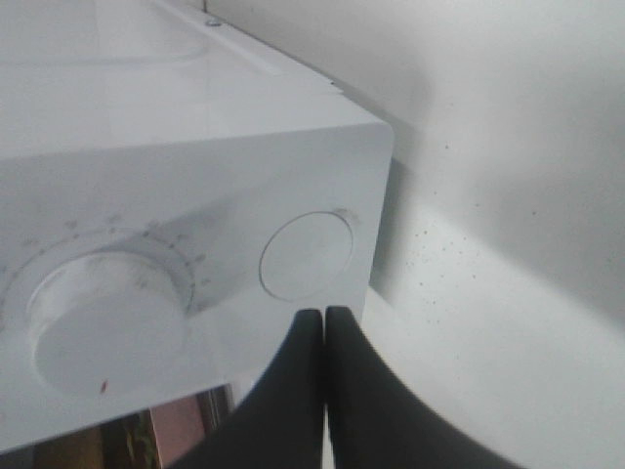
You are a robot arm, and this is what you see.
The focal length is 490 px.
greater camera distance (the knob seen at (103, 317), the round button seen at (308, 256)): round button
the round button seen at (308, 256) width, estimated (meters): 0.034
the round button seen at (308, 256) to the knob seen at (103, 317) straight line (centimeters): 6.6
